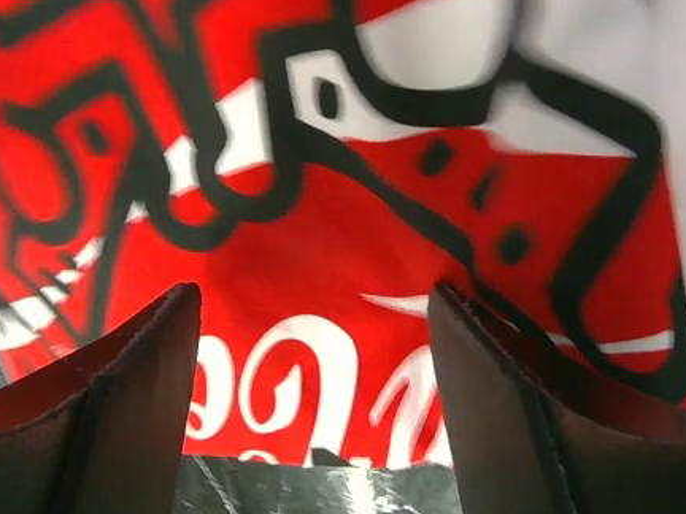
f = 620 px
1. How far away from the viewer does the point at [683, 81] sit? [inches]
The estimated depth of the point at [683, 81] from the camera is 4.3 inches.
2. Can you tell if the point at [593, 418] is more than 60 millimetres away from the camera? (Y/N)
Y
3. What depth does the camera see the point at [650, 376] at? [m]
The point at [650, 376] appears at a camera distance of 0.136 metres.
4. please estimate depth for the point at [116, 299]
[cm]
The point at [116, 299] lies at roughly 18.0 centimetres from the camera.
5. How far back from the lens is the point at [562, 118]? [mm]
The depth of the point at [562, 118] is 118 millimetres.
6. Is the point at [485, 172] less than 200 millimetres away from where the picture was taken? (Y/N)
Y
